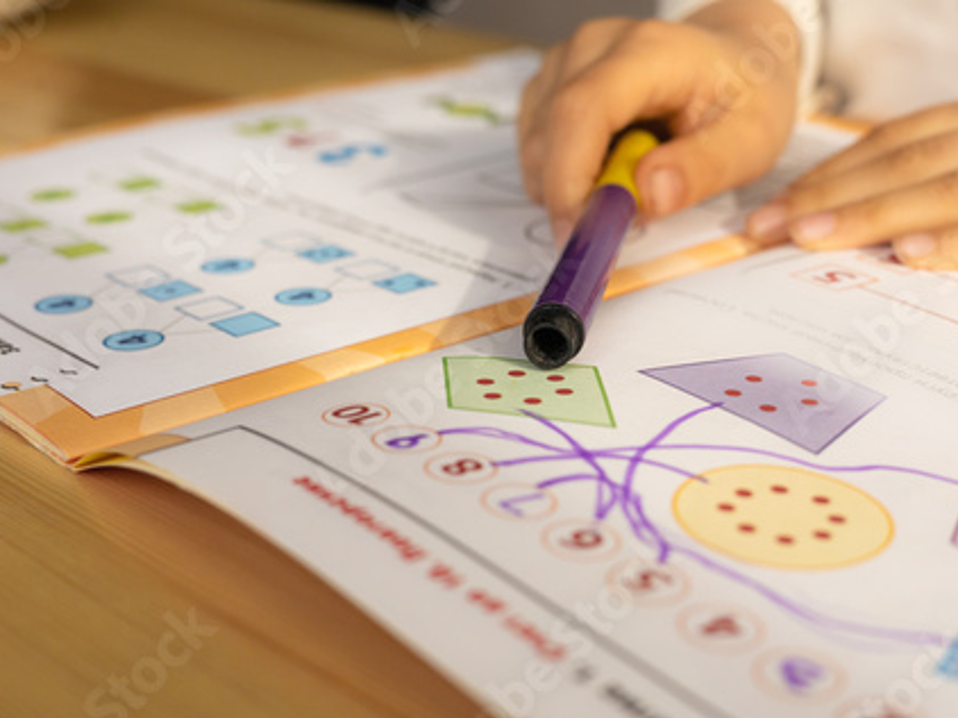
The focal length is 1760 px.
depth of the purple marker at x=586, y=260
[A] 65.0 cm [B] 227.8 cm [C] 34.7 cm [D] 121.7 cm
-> [C]
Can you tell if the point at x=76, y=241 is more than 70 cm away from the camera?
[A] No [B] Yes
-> [A]
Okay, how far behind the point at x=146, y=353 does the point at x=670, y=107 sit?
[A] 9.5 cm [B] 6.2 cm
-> [A]
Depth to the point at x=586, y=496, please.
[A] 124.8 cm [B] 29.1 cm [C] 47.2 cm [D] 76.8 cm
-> [B]
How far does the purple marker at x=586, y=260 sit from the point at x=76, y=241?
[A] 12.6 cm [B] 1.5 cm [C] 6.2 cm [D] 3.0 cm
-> [A]
